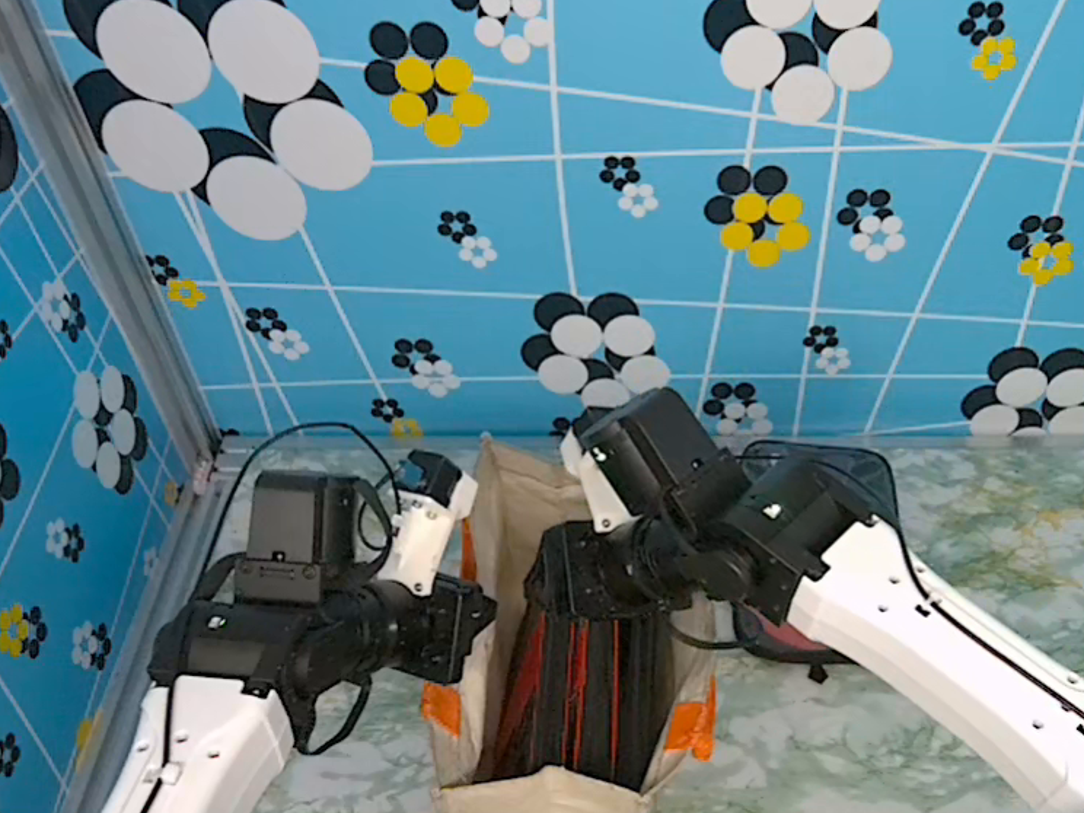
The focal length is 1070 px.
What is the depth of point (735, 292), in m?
1.117
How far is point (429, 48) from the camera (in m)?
0.923
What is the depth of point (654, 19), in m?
0.908
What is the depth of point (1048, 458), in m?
1.219
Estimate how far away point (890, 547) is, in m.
0.573
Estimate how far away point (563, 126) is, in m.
0.979
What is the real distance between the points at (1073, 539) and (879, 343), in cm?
29.5
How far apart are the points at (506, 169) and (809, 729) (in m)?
0.597
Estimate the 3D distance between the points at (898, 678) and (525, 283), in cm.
69.8
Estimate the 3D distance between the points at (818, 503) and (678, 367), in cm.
63.8
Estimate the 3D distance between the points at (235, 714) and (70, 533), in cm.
61.0
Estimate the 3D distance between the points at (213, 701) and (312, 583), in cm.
10.0
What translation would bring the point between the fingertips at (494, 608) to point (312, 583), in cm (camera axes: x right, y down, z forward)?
-7.3, -2.7, -20.1
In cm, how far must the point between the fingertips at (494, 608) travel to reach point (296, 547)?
22.3
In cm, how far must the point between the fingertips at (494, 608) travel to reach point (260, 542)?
23.0
